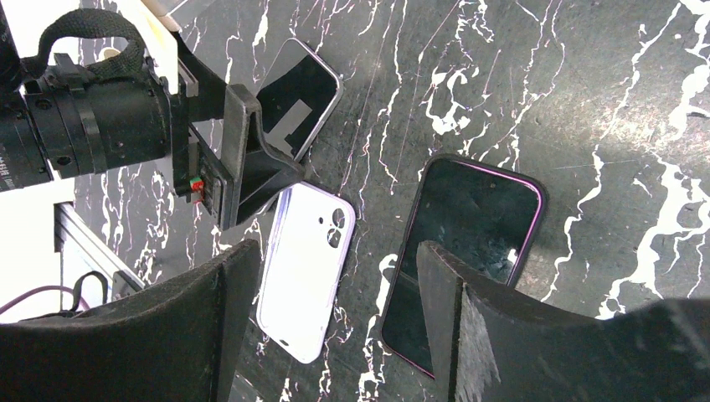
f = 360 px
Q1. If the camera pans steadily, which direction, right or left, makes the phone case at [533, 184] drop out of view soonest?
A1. Left.

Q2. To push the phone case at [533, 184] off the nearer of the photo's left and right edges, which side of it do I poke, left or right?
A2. Left.

